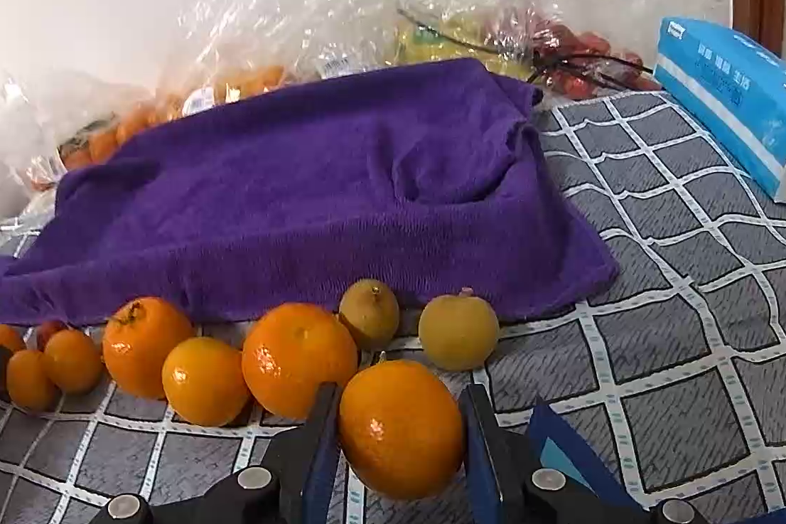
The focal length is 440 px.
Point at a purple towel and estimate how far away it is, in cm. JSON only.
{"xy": [411, 178], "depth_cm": 23.4}
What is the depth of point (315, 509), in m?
0.07
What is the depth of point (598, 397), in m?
0.13
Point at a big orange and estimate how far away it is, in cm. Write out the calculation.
Position in the image: (300, 348)
Edge pixels: (252, 394), (338, 320)
Size in the image = √((338 − 252)² + (394 − 320)²) = 113 px
Actual size ≈ 3.9 cm
Depth = focal length × actual size ÷ size in the image = 440 × 3.9 ÷ 113 = 15.2 cm
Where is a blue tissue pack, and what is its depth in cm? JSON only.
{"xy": [746, 91], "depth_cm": 17.3}
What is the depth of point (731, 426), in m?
0.10
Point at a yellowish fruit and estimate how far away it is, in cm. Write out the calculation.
Position in the image: (458, 328)
Edge pixels: (421, 342), (497, 321)
Size in the image = √((497 − 421)² + (342 − 321)²) = 79 px
Actual size ≈ 2.7 cm
Depth = focal length × actual size ÷ size in the image = 440 × 2.7 ÷ 79 = 15.0 cm
